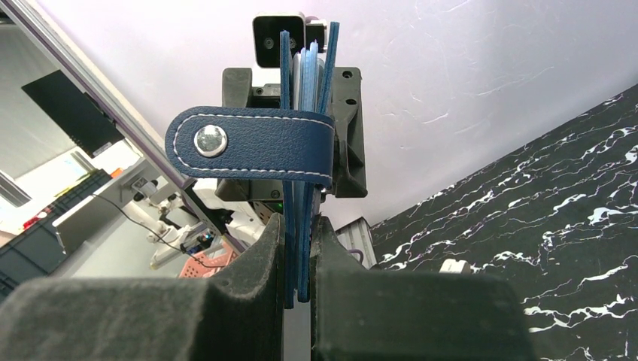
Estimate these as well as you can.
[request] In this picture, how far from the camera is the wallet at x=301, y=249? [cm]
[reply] 11.2 centimeters.
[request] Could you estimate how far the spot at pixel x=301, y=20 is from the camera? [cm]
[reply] 26.0 centimeters.
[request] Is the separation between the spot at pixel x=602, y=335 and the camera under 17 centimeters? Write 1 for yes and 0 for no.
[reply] 0
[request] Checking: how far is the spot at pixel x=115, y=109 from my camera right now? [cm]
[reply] 66.9 centimeters.
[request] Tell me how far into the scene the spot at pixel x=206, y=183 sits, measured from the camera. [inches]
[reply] 20.4 inches.
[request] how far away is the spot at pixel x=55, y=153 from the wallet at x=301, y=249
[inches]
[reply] 137.0 inches.
